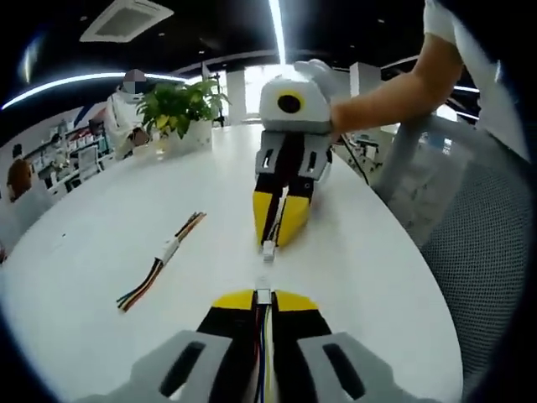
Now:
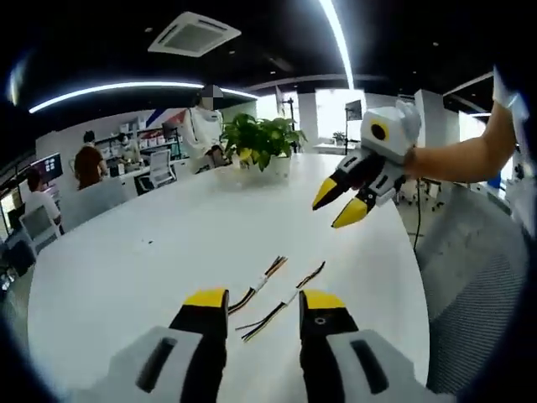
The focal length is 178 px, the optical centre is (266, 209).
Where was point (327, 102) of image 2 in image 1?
[257, 78]
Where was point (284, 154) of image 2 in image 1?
[204, 117]
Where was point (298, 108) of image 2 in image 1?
[226, 87]
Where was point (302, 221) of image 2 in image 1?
[225, 175]
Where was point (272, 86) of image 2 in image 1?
[200, 66]
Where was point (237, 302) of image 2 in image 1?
[141, 282]
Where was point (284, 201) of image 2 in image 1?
[205, 162]
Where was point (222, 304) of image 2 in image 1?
on the gripper
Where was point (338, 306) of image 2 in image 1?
on the gripper
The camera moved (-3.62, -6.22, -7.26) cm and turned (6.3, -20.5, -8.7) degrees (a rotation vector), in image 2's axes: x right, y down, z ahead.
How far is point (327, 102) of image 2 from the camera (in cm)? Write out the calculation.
In image 1: (257, 78)
Lens distortion: too large to triangulate
Depth ~ 448.5 cm
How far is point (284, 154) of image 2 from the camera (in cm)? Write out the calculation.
In image 1: (204, 117)
Lens distortion: too large to triangulate
Depth ~ 76.5 cm
